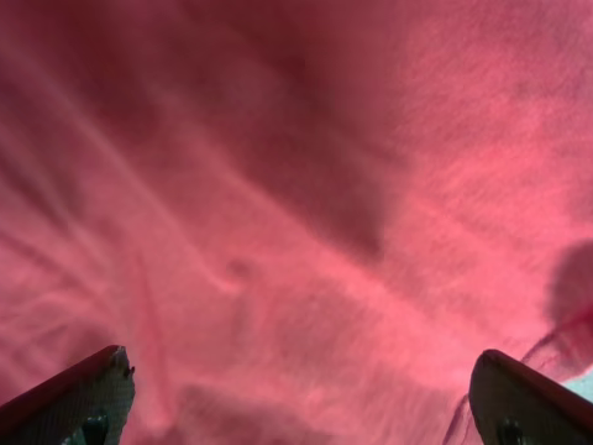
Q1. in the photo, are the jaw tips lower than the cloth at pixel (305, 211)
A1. Yes.

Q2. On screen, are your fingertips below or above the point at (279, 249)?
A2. Below.

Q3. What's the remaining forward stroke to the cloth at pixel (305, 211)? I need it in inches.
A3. About 1.6 in.

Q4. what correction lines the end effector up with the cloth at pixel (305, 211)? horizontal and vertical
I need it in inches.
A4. Right 0.0 in, then up 0.9 in.

